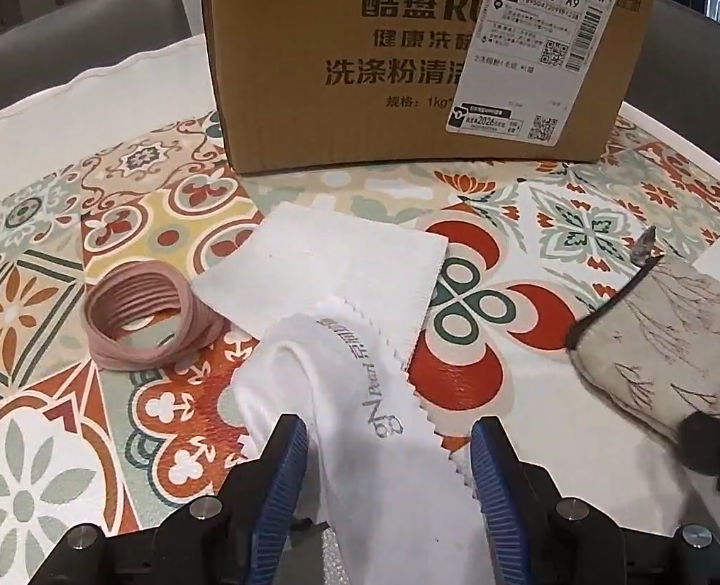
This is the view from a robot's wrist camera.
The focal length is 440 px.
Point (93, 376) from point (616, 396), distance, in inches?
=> 7.3 in
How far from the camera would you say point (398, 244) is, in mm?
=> 177 mm
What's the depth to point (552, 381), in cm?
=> 13.9 cm
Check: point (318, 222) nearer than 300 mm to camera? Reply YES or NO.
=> YES
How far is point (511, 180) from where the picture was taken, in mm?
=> 225 mm
